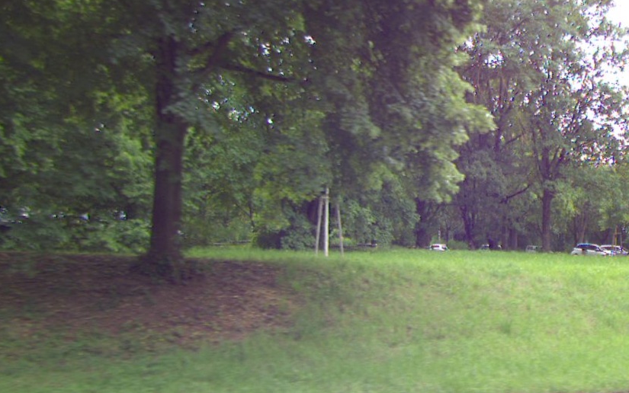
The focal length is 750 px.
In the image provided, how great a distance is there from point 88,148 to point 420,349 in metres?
5.44

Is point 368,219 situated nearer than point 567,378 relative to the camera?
No

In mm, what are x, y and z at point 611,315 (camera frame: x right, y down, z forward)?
(5738, 2192, 13779)

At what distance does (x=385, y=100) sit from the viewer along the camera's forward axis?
12363mm

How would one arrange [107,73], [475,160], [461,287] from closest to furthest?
[107,73]
[461,287]
[475,160]

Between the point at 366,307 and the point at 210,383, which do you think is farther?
the point at 366,307

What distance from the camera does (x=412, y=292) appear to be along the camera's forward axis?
14.0 m

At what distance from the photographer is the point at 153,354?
10388 mm

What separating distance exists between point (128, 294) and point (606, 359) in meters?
7.47

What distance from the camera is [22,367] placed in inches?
390

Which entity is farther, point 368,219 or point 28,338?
point 368,219

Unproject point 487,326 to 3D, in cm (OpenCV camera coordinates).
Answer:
(296, 213, 1255)

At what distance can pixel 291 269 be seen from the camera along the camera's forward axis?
14.5 m

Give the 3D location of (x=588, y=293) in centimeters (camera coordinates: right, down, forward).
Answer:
(576, 193, 1508)

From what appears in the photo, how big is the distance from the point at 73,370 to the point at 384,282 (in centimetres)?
645

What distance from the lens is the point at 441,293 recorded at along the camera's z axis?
14.1m

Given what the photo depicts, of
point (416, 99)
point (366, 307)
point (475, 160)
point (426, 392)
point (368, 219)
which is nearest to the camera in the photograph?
point (426, 392)

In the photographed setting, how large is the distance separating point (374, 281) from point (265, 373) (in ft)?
17.3

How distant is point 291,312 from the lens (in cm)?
1254

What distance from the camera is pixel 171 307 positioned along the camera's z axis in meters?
12.2

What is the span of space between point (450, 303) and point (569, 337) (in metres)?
2.33

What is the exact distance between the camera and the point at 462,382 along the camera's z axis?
883cm

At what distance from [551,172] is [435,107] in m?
35.5
